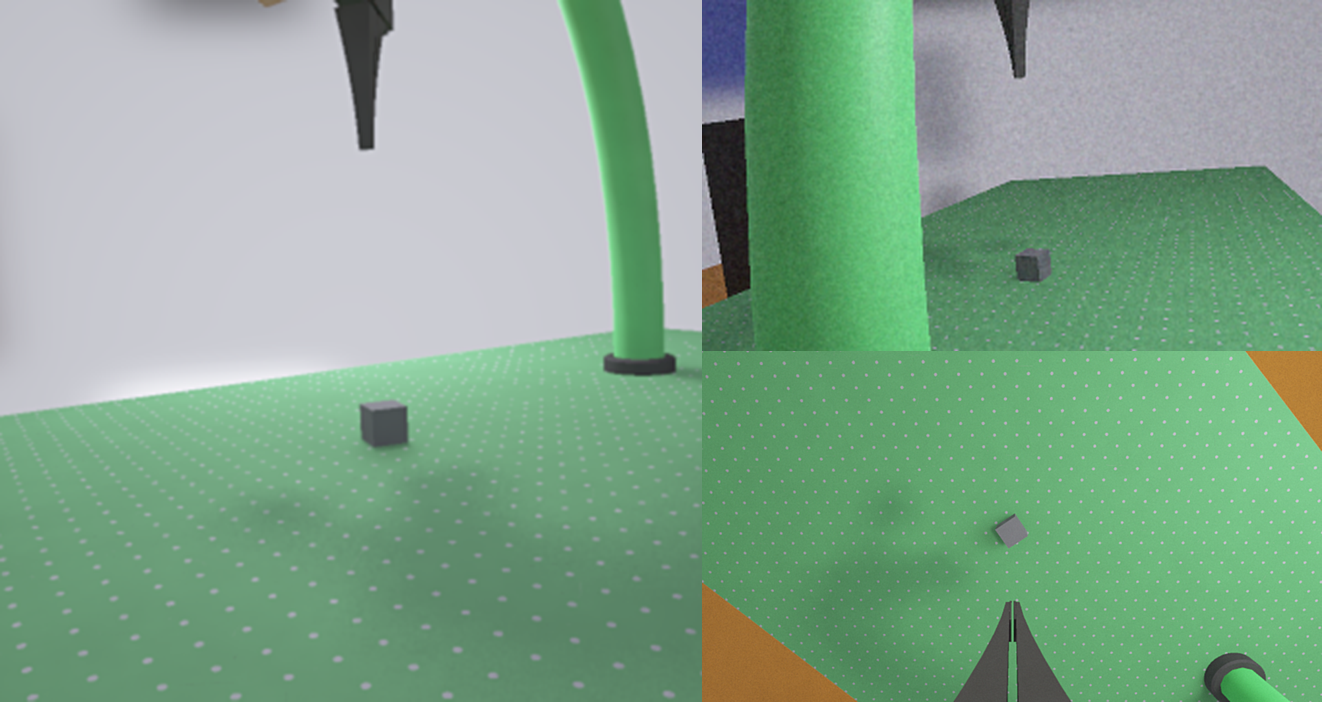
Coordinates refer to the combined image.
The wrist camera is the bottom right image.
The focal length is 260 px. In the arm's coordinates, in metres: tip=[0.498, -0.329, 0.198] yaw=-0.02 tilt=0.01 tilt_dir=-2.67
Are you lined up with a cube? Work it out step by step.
Cube: pixel (1011, 531)
Spot straight below the gripper: (1014, 528)
Error right in the image: about -0.004 m
Error up in the image: about -0.003 m
Image right, in the arm's axes = (cos(yaw), sin(yaw)) = (cos(-0.02), sin(-0.02)) = (1.000, -0.020)
Image up, in the arm's axes = (-sin(yaw), cos(yaw)) = (0.020, 1.000)
Move = error right * image right + error up * image up = -0.004 * (1.000, -0.020) + (-0.003) * (0.020, 1.000) = (-0.004, -0.003) m
New position = tip + move = (0.498, -0.329) + (-0.004, -0.003) = (0.494, -0.332) m
Distance to move = sqrt((-0.004)^2 + (-0.003)^2) = 0.005 m
Lined up (within 0.02 m)? 0.005 < 0.02, so yes
